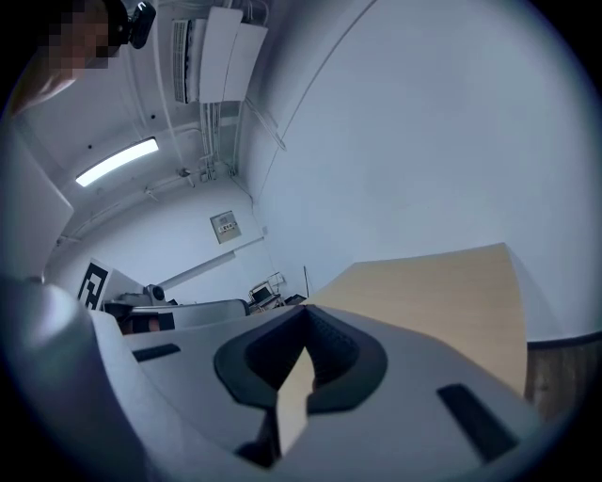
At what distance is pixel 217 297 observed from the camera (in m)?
2.288

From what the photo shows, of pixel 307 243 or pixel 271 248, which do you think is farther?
pixel 271 248

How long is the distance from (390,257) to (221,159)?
2.946 metres

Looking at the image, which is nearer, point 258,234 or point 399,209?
point 399,209

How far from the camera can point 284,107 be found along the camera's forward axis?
1.060 meters

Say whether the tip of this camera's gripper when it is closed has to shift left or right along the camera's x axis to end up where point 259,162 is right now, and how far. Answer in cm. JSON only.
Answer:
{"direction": "left", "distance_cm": 63.0}

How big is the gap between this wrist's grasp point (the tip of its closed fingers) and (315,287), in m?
1.917

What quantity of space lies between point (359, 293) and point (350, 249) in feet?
1.644

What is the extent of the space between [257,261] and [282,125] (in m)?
2.300

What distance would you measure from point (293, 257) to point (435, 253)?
176.1 cm

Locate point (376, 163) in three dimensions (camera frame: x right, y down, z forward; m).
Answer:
(0.398, -0.418, 0.678)

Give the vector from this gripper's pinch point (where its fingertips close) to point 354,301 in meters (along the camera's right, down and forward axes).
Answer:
(0.241, 0.241, 0.510)

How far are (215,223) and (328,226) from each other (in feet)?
7.396

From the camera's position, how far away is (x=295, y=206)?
152.3 centimetres

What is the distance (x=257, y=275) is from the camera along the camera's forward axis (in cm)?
266.5

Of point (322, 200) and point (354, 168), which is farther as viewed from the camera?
point (322, 200)

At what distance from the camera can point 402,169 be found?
0.585m

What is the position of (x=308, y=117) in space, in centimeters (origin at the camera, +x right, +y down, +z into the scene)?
(3.5, -92.1, 87.8)

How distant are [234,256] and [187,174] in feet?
5.463

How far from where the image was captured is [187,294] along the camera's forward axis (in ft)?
6.768

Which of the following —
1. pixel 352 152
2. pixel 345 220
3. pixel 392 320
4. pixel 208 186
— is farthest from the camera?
pixel 208 186

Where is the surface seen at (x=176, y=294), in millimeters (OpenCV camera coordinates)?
(-2329, 1001, 1970)

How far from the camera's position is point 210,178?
2433 millimetres

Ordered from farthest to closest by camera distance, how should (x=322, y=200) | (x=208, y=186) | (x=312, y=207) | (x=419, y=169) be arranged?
1. (x=208, y=186)
2. (x=312, y=207)
3. (x=322, y=200)
4. (x=419, y=169)

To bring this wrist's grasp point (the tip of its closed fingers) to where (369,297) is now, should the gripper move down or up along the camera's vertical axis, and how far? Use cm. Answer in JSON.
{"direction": "down", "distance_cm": 21.3}

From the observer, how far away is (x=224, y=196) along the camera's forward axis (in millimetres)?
2573

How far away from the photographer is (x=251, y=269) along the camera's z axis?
263.5cm
